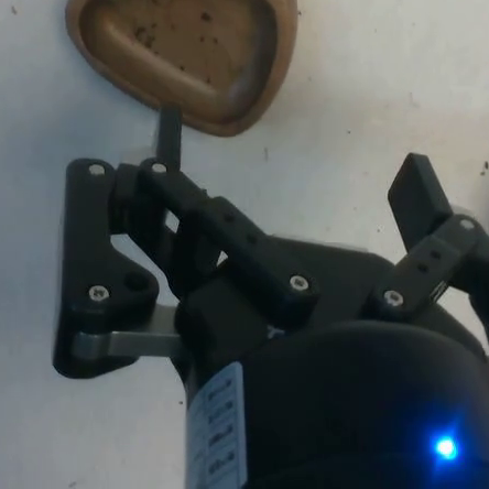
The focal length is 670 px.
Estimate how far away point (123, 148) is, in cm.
33.7
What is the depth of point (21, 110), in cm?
32.9
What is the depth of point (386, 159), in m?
0.331
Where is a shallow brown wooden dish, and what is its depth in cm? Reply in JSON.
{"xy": [184, 43], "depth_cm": 29.8}
